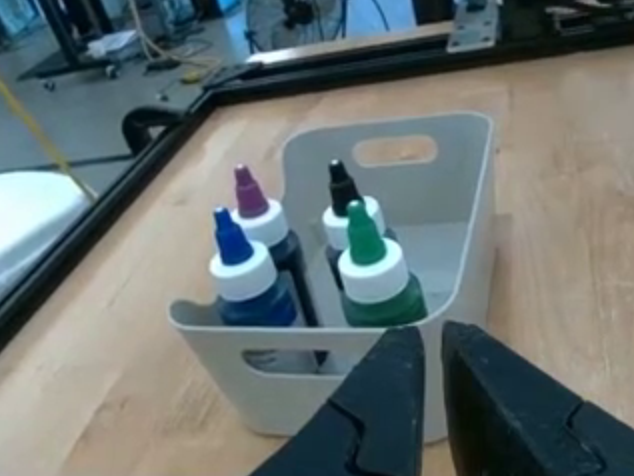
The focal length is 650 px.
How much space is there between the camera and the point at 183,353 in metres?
0.424

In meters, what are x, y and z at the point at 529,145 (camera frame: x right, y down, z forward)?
(0.176, -0.077, 0.524)

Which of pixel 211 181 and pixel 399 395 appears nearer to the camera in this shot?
pixel 399 395

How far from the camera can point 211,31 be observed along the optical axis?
167.56 inches

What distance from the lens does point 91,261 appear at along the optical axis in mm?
570

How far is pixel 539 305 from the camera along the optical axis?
14.45 inches

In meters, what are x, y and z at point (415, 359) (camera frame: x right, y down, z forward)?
(0.014, 0.017, 0.091)

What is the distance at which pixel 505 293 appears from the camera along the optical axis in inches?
15.12

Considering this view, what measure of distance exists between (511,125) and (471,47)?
17.8 centimetres

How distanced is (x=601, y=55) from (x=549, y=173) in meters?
0.240

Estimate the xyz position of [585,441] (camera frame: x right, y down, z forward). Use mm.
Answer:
(27, 21, 64)

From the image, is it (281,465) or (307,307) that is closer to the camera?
(281,465)

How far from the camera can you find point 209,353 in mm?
298

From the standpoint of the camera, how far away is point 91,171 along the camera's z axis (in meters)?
2.834

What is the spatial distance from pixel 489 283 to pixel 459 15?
0.502 m

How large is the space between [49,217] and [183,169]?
0.719m

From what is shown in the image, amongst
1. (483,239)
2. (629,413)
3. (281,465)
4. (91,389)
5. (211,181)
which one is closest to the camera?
(281,465)

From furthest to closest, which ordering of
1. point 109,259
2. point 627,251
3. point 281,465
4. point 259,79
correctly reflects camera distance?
point 259,79
point 109,259
point 627,251
point 281,465

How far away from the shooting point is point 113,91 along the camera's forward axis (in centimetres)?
381.5

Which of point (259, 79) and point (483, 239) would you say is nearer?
point (483, 239)

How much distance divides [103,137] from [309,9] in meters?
1.208

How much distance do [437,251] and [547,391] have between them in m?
0.361

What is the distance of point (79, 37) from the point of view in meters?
4.255
